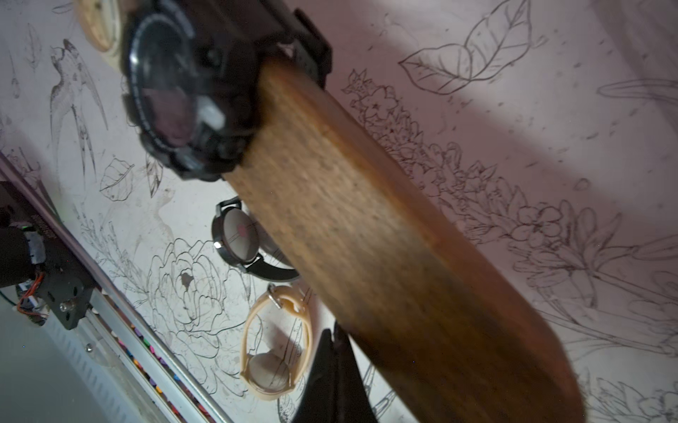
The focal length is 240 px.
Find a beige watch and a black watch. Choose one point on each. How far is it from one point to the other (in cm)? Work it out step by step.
Beige watch: at (269, 378), depth ≈ 16.8 cm
Black watch: at (236, 238), depth ≈ 16.2 cm
Gap across the image ≈ 9.5 cm
Depth gap = 16.8 - 16.2 = 0.6 cm
Straight-line distance = sqrt(gap across the image^2 + depth gap^2) = sqrt(9.5^2 + 0.6^2) = 9.5 cm
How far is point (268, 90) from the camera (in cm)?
7.6
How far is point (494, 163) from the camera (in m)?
0.132
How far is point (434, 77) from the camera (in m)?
0.139
